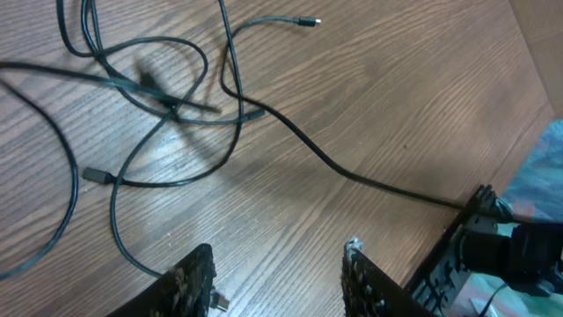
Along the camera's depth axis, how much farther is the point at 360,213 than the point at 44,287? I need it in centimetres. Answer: 16.8
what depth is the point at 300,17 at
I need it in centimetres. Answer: 39.9
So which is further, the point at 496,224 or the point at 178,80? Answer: point at 496,224
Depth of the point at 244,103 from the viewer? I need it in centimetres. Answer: 34.8
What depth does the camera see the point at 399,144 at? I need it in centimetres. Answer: 46.6
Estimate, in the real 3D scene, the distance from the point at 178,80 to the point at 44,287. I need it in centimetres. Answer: 22.9
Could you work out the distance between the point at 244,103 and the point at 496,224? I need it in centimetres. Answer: 51.3
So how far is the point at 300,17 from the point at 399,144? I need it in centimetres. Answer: 25.1
